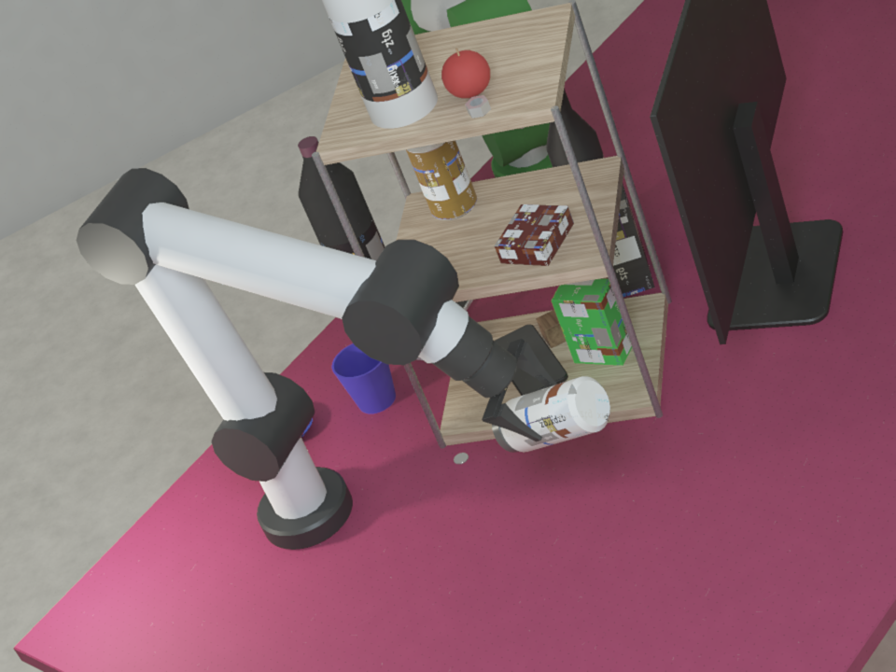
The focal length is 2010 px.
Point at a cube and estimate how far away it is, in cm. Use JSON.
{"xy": [551, 329], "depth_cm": 280.5}
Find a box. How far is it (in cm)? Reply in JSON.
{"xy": [534, 234], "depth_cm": 256.4}
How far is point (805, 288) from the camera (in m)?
2.762
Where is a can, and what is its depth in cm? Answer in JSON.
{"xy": [443, 179], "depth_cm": 265.8}
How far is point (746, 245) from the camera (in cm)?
265.7
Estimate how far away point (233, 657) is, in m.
2.580
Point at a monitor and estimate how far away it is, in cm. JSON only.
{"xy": [736, 172], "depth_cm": 263.8}
